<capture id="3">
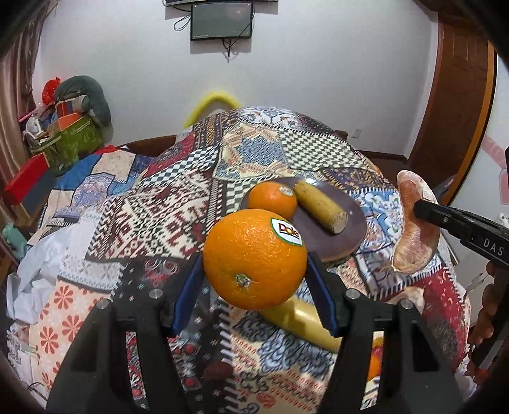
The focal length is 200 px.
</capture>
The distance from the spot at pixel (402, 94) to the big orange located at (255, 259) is 2194 mm.
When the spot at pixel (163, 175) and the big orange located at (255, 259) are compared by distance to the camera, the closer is the big orange located at (255, 259).
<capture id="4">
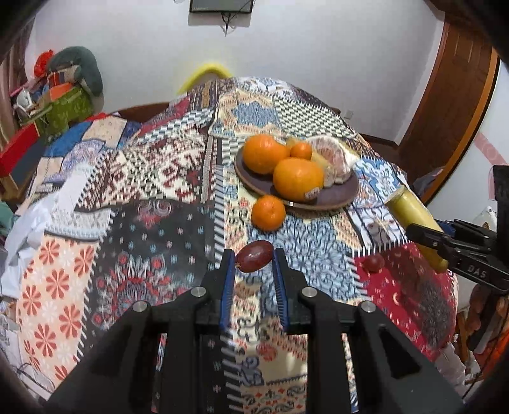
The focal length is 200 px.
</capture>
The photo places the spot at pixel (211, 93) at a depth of 522 mm.
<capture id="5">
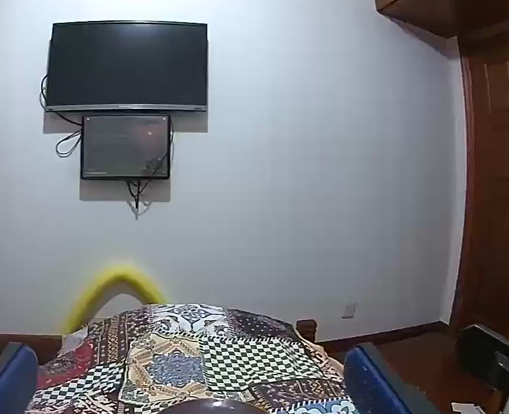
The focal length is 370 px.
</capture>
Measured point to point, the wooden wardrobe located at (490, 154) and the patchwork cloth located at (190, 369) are 2176 mm apart.
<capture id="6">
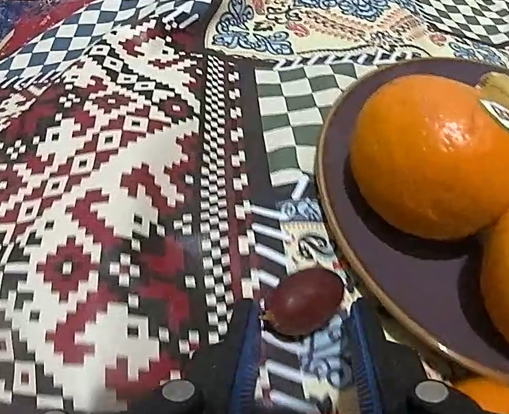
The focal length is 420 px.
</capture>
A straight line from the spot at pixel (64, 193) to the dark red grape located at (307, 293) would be 93 mm long.
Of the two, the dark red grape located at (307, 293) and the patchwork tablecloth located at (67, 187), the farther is the patchwork tablecloth.
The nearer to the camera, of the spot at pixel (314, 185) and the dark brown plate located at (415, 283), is the dark brown plate located at (415, 283).
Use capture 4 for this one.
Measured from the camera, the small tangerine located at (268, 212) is 203 mm away.
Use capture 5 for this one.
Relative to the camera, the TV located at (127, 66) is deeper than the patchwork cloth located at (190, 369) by 808 mm.
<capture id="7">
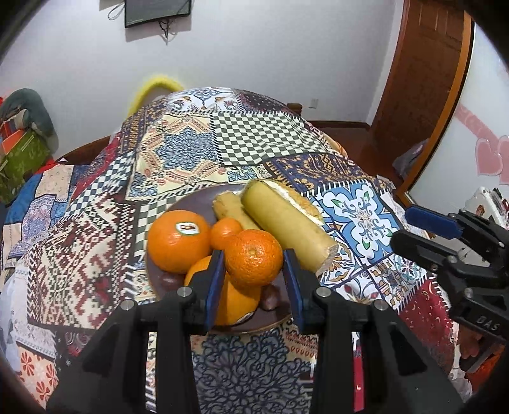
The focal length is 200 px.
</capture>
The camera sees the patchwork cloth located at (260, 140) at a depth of 423 mm.
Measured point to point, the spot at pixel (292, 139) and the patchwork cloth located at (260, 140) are 77 mm apart.
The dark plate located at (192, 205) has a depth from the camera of 239 mm.
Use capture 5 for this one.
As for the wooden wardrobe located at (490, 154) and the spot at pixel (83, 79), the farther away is the wooden wardrobe located at (490, 154).
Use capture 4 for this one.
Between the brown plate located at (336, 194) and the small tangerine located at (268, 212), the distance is 122 mm.
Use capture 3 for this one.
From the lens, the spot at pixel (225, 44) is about 969 mm away.
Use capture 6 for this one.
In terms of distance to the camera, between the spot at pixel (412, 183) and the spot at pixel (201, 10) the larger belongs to the spot at pixel (201, 10).
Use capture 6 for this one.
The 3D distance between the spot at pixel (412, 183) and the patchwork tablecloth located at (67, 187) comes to 121 mm.
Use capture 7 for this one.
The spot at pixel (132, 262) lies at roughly 181 mm from the camera.
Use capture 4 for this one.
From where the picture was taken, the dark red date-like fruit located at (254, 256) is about 121 mm away.
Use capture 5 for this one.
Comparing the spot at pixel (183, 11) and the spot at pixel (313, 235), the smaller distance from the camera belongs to the spot at pixel (183, 11).
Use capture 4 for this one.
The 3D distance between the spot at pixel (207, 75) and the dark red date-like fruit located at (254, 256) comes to 1431 mm.
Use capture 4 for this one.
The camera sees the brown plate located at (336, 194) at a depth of 264 mm.
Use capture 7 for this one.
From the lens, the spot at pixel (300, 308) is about 70 mm away.
